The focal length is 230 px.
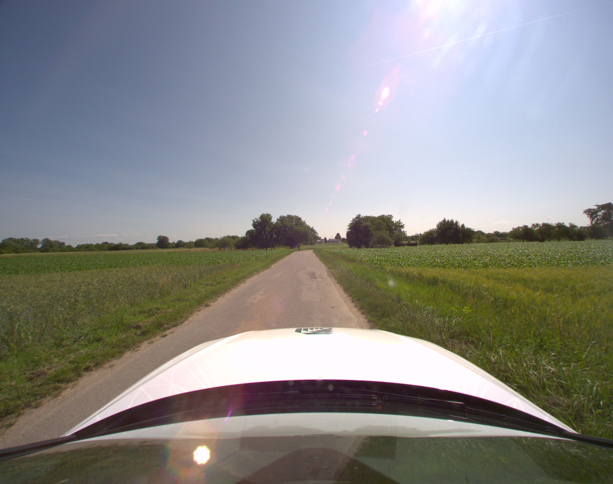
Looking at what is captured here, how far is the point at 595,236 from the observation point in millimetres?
79701

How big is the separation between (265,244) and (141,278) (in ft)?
237

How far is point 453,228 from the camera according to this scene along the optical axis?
75.4 m

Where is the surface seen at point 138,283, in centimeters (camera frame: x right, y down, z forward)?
(-565, 138, 751)

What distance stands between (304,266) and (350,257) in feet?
25.3

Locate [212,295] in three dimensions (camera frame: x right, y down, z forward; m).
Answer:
(-2.93, 1.59, 6.80)

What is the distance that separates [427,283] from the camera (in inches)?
299

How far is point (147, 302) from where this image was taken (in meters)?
6.05

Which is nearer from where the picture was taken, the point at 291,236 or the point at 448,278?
the point at 448,278

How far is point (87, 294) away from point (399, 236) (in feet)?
264

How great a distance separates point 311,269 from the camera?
13057 millimetres

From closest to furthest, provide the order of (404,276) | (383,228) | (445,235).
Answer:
(404,276), (383,228), (445,235)

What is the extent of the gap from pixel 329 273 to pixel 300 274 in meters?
1.40

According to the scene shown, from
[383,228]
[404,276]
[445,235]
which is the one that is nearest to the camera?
[404,276]

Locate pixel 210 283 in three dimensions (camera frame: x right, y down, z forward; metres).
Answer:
(-3.79, 1.62, 8.70)

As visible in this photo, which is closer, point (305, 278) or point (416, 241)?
point (305, 278)

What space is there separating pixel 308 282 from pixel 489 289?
5524 mm

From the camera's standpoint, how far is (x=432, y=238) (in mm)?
76394

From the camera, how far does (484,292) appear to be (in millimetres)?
5854

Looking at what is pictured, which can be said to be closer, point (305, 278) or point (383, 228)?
point (305, 278)

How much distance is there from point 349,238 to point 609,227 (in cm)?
9215

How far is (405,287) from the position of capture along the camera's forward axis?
20.9 feet

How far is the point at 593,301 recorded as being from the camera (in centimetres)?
502
